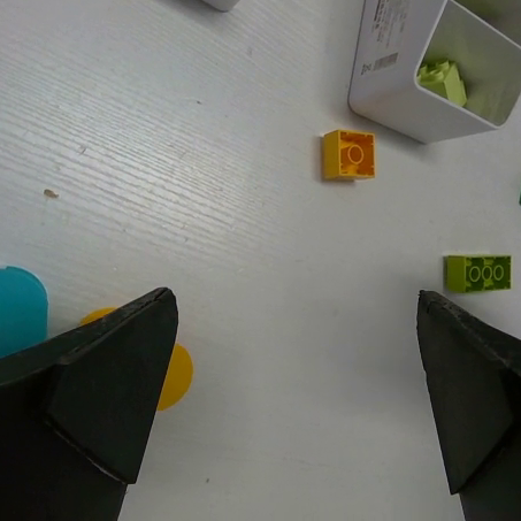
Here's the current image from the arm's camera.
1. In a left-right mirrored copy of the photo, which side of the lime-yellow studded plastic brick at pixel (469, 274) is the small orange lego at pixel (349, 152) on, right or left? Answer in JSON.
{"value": "right"}
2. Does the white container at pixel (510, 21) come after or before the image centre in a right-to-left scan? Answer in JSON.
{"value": "before"}
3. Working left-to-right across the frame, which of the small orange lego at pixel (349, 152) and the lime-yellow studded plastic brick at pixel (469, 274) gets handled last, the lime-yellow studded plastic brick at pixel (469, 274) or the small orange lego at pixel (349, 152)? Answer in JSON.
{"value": "the lime-yellow studded plastic brick"}
